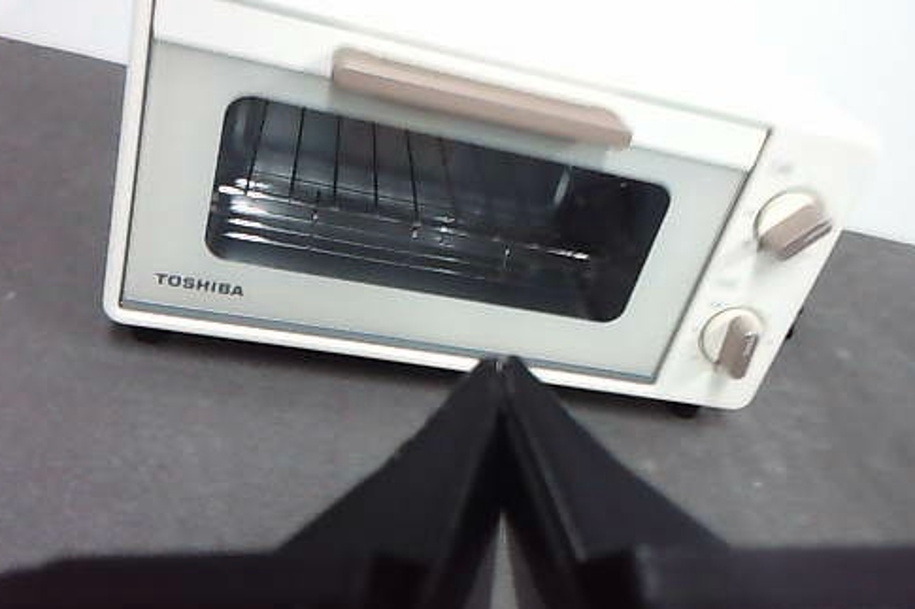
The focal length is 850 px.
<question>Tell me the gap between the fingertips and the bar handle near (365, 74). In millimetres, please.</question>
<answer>256 millimetres</answer>
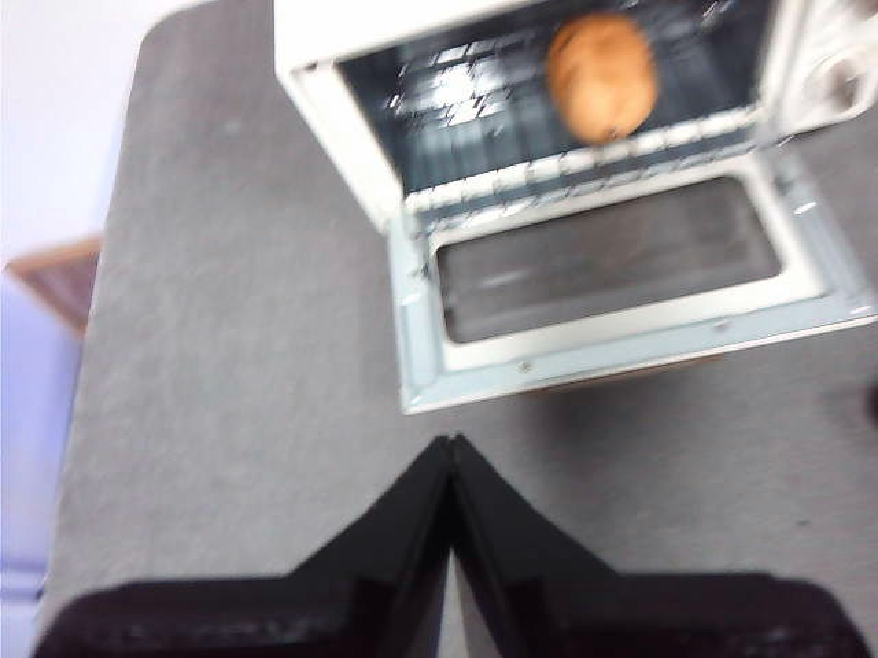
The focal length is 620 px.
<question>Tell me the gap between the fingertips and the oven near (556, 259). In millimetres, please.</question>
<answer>377 millimetres</answer>
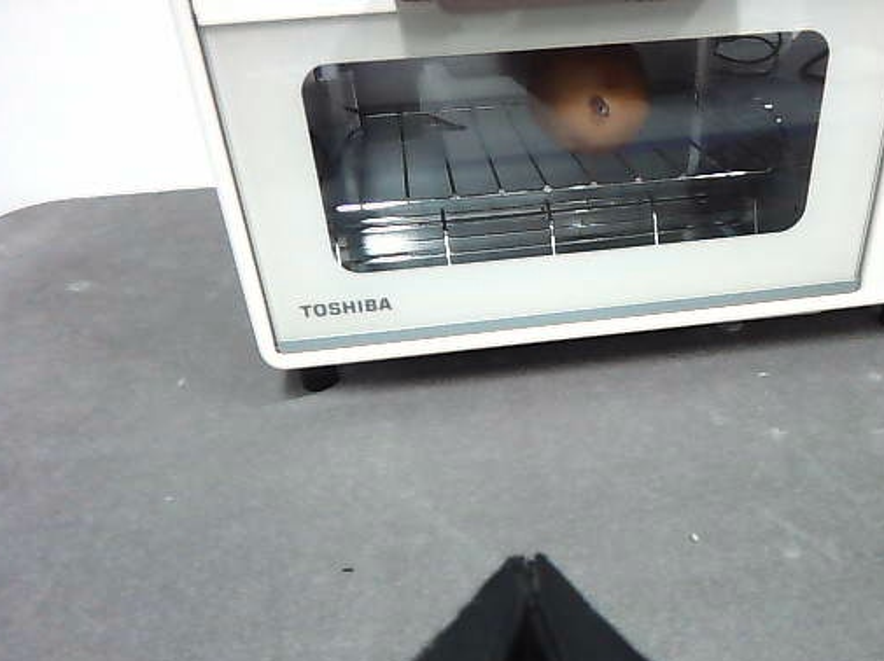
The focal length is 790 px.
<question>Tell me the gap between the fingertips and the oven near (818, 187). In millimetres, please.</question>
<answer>312 millimetres</answer>
